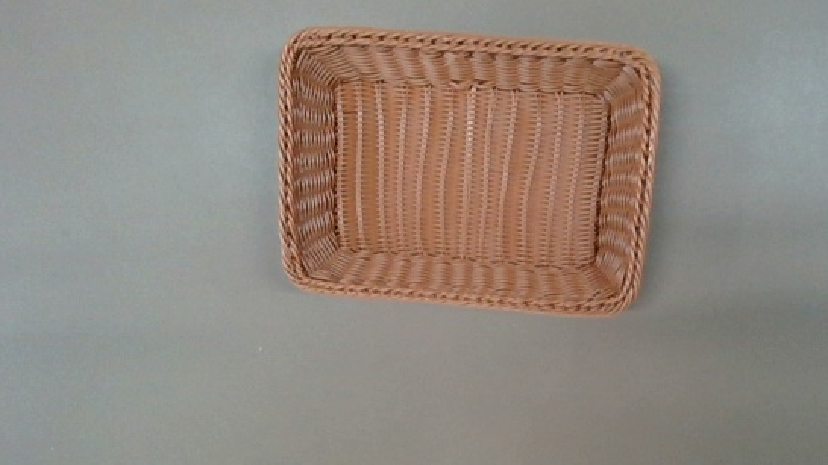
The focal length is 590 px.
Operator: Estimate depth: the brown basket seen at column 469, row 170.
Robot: 0.595 metres
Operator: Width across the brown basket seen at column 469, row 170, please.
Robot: 0.243 metres
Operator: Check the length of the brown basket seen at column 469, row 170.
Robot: 0.342 metres
